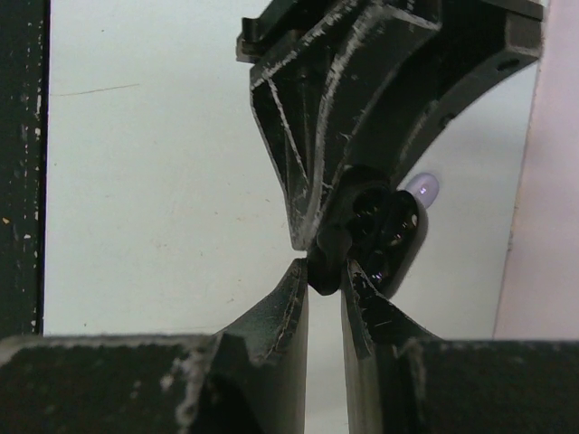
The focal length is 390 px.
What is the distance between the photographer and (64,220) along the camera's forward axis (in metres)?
0.390

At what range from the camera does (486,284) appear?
67.8cm

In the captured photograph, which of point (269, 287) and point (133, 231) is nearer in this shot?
point (133, 231)

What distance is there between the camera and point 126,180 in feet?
1.333

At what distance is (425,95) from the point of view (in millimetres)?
144

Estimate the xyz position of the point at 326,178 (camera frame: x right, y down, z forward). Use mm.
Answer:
(15, -15, 156)

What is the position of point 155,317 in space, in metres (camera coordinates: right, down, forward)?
(-0.146, 0.111, 0.440)

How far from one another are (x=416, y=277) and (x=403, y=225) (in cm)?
47.6

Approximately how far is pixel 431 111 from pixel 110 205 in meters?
0.348

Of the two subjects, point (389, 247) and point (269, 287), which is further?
point (269, 287)

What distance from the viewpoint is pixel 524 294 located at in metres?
0.677

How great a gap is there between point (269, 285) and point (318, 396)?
7.68 inches

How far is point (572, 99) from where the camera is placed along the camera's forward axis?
613 millimetres

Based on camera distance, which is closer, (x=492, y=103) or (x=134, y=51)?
(x=134, y=51)

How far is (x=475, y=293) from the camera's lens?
668mm

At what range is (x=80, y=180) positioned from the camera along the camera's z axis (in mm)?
390

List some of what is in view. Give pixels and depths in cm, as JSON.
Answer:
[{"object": "open case", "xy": [389, 231], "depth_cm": 16.2}]

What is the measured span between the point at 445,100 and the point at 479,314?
2.148 ft
